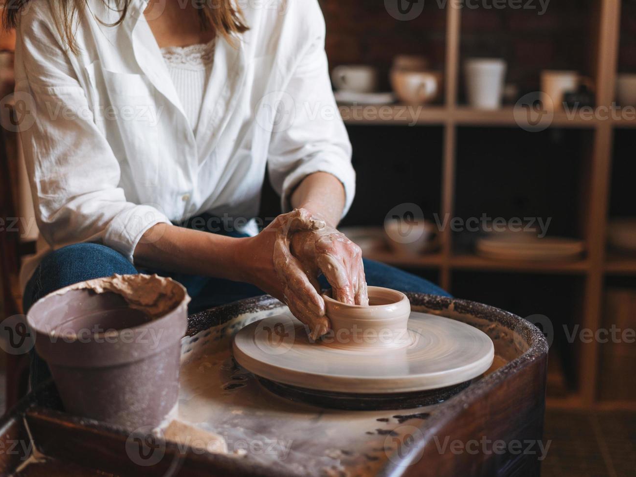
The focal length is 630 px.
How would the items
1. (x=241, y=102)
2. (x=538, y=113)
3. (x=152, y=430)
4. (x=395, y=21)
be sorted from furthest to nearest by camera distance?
(x=395, y=21)
(x=538, y=113)
(x=241, y=102)
(x=152, y=430)

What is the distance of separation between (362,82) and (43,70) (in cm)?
116

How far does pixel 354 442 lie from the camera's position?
653mm

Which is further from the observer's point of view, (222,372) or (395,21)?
(395,21)

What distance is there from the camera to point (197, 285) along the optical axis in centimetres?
117

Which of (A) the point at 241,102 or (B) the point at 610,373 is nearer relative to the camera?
(A) the point at 241,102

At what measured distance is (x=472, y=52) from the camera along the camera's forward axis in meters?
2.17

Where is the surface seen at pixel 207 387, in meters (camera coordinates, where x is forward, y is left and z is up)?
(0.78, 0.14, -0.19)

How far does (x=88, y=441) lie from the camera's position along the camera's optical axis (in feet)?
2.00

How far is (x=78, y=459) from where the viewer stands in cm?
62

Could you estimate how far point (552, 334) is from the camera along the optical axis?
2255mm

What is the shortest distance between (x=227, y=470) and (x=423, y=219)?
68.7 inches

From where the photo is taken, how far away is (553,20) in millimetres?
2108

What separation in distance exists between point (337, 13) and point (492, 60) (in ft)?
1.83

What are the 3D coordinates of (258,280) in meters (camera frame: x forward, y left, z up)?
(0.94, 0.09, -0.06)

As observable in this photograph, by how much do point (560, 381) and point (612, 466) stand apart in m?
0.40

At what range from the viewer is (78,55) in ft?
3.53

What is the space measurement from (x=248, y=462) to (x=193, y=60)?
862mm

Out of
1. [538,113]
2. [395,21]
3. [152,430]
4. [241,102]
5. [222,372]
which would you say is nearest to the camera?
[152,430]

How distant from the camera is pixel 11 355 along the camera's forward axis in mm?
1368

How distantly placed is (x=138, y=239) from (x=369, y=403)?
0.50 meters

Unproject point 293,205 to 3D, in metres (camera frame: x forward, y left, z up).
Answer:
(1.30, 0.05, 0.07)

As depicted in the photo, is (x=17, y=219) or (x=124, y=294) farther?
(x=17, y=219)
